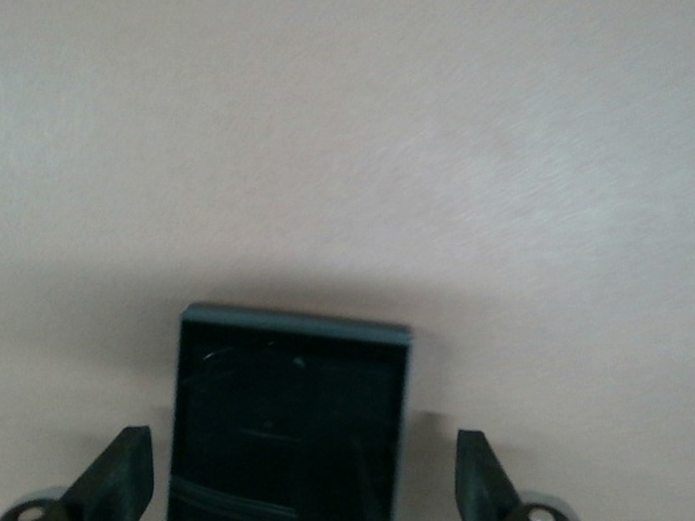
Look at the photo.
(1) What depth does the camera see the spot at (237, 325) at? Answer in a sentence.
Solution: It's roughly 15.0 centimeters from the lens.
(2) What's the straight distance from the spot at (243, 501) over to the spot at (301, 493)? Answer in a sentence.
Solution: I'd say 1.7 centimeters.
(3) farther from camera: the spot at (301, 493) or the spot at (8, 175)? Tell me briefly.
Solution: Farther: the spot at (8, 175)
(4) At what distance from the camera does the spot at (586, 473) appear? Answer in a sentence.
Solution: I'd estimate 16.7 centimeters.
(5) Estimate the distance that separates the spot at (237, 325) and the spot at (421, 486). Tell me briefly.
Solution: ~8.2 centimeters
